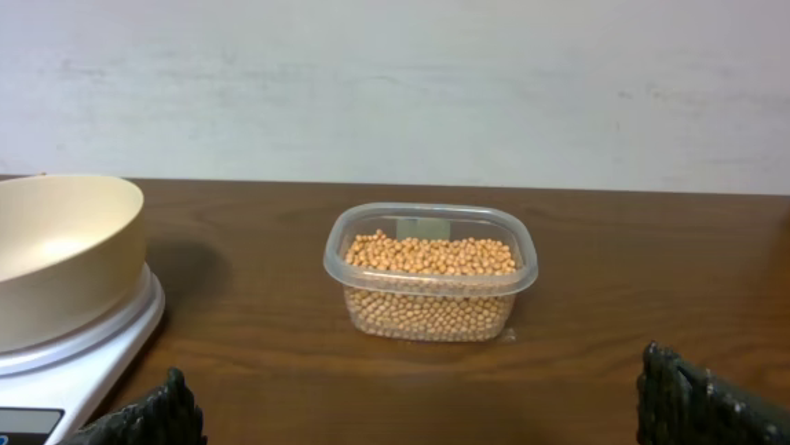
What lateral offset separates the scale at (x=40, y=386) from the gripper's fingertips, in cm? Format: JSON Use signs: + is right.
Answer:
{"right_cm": -23.1}
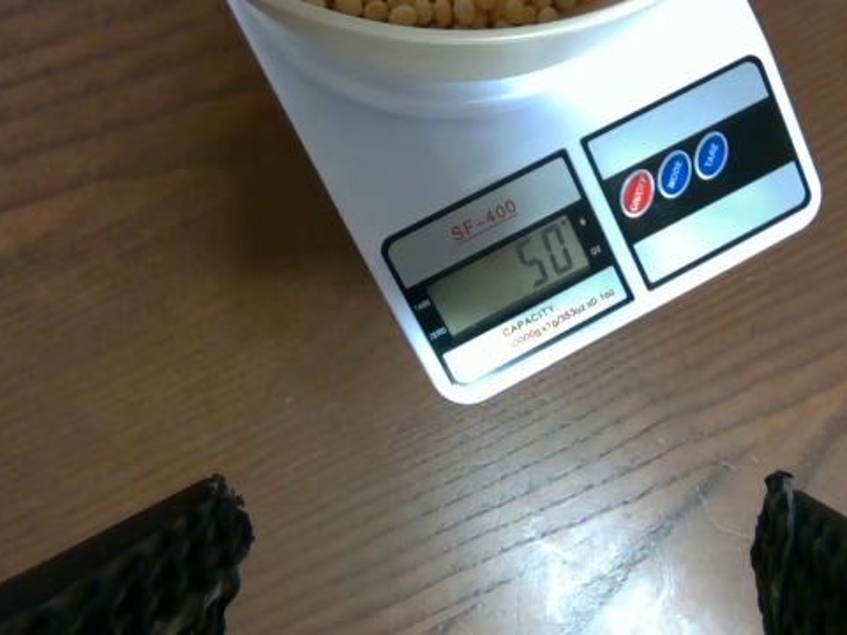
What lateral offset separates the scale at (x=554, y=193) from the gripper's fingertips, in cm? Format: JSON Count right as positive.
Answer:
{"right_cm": 1.7}
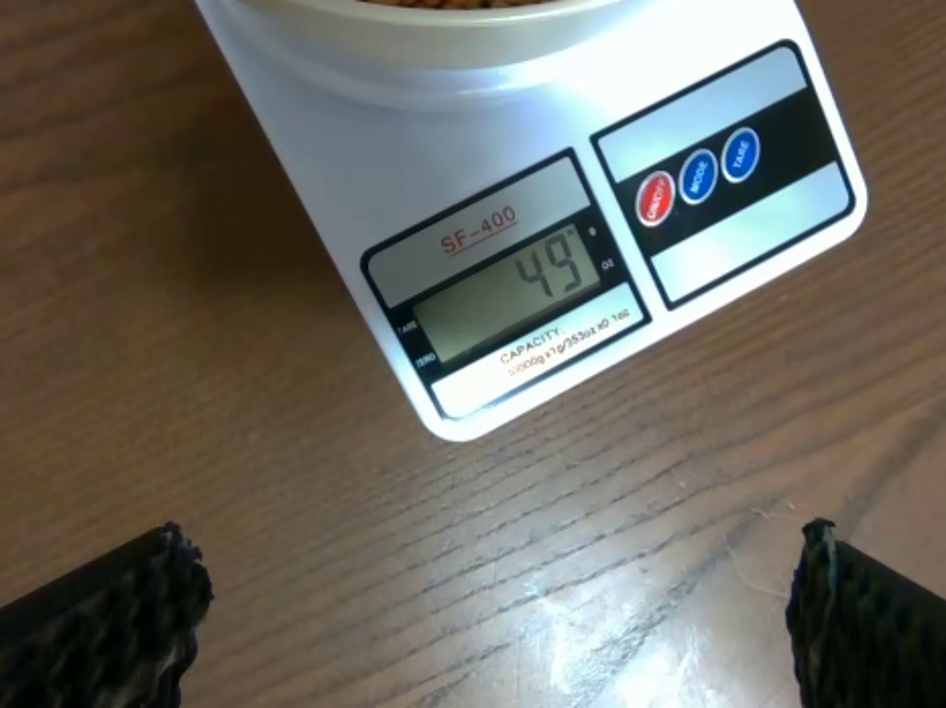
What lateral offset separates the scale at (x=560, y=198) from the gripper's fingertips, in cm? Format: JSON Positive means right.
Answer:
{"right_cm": 1.7}
